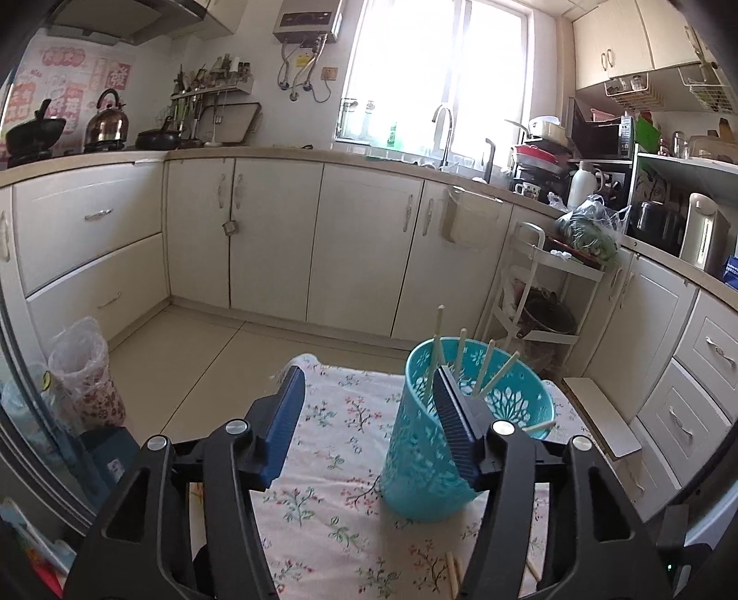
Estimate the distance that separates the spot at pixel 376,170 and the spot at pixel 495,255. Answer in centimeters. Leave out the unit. 57
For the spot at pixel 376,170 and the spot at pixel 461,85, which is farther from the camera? spot at pixel 461,85
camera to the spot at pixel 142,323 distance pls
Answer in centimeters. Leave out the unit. 102
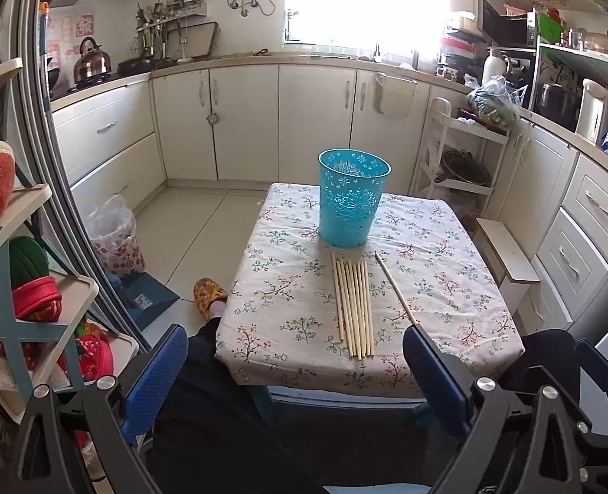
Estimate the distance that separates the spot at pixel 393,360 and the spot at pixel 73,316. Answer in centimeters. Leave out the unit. 45
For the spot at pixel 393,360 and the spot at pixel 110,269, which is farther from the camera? spot at pixel 110,269
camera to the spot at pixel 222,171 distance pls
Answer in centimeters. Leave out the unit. 148
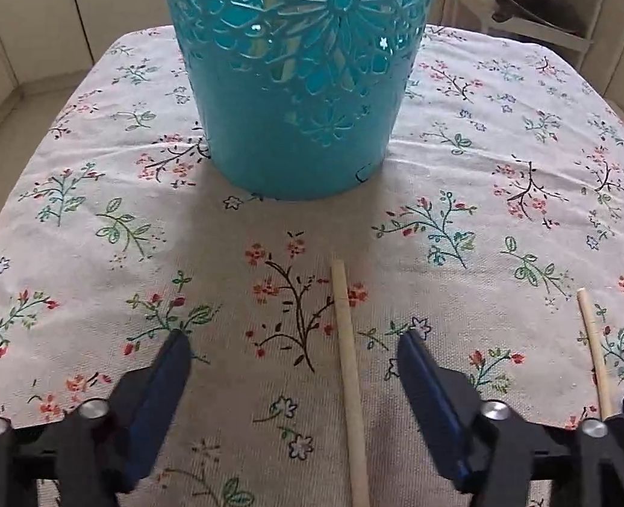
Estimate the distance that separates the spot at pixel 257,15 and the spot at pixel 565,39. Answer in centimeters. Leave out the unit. 101
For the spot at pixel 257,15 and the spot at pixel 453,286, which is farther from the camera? spot at pixel 453,286
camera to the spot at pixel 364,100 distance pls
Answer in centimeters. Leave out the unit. 13
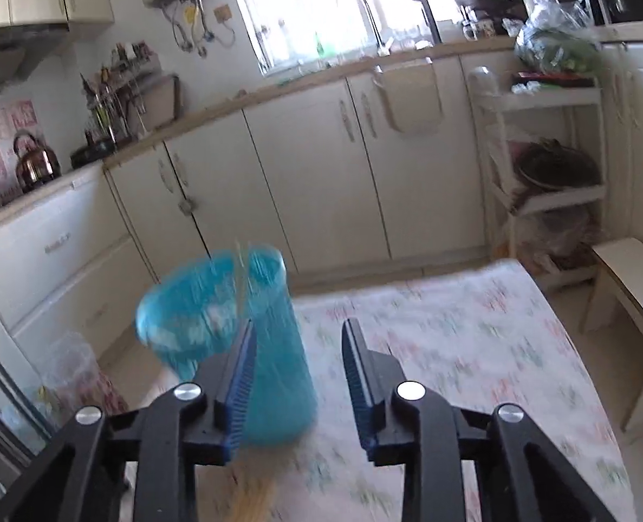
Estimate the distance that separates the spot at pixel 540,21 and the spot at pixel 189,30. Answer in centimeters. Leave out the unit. 161
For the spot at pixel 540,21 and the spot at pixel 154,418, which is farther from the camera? spot at pixel 540,21
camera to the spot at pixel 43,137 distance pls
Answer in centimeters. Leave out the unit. 130
